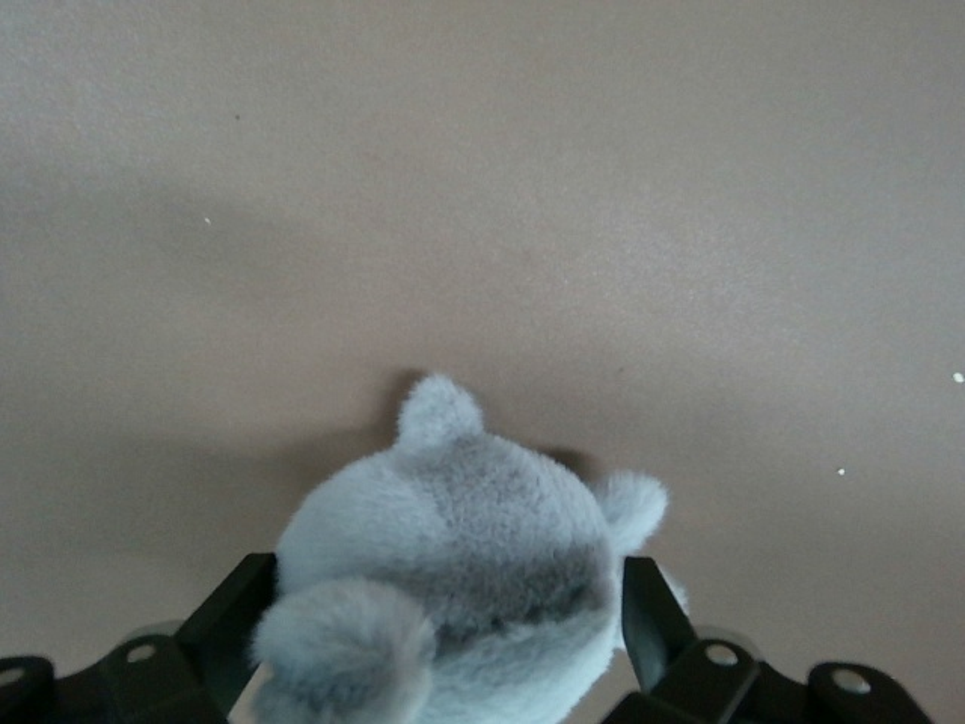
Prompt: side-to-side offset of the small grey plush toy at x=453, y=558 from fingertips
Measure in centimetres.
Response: right by 0.3

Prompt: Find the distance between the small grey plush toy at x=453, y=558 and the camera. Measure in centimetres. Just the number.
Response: 12.8

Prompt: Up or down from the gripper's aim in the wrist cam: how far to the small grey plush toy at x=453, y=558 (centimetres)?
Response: up by 2.3

